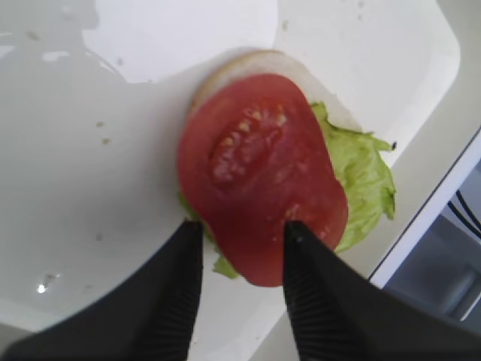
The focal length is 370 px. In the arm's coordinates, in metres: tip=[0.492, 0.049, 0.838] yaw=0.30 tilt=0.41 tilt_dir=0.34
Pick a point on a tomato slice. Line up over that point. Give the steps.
Tomato slice: at (254, 168)
Spot straight below the gripper: (231, 232)
Error right in the picture ≈ 0.009 m
Error up in the picture ≈ 0.022 m
Picture right, in the arm's axes = (cos(yaw), sin(yaw)) = (cos(0.30), sin(0.30)) = (0.955, 0.296)
Picture up, in the arm's axes = (-sin(yaw), cos(yaw)) = (-0.296, 0.955)
Move = error right × picture right + error up × picture up = 0.009 × (0.955, 0.296) + 0.022 × (-0.296, 0.955) = (0.002, 0.024) m
Goal = tip + move = (0.492, 0.049) + (0.002, 0.024) = (0.494, 0.073) m
Length of the move = √(0.002² + 0.024²) = 0.024 m
Lined up before moving (within 0.02 m)? 0.024 ≥ 0.02, so no
